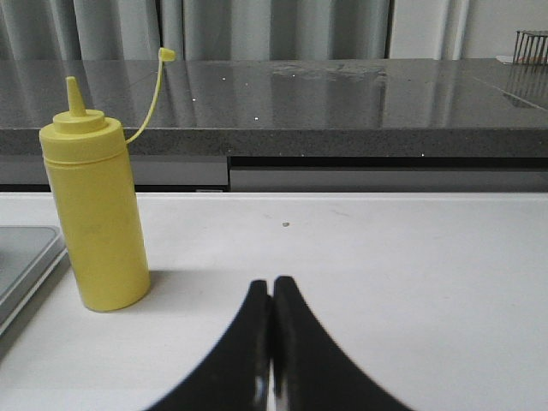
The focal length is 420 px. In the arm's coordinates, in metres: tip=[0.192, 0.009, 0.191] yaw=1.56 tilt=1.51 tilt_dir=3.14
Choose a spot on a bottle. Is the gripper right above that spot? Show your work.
Bottle: at (97, 218)
Going straight down, the gripper lands: below the picture
Error right in the picture ≈ -0.146 m
Error up in the picture ≈ 0.204 m
Picture right, in the arm's axes = (cos(yaw), sin(yaw)) = (cos(1.56), sin(1.56)) = (0.011, 1.000)
Picture up, in the arm's axes = (-sin(yaw), cos(yaw)) = (-1.000, 0.011)
Move = error right × picture right + error up × picture up = -0.146 × (0.011, 1.000) + 0.204 × (-1.000, 0.011) = (-0.206, -0.144) m
Target = tip + move = (0.192, 0.009) + (-0.206, -0.144) = (-0.014, -0.135) m
Length of the move = √((-0.206)² + (-0.144)²) = 0.251 m
Lined up (within 0.02 m)? 0.251 ≥ 0.02, so no
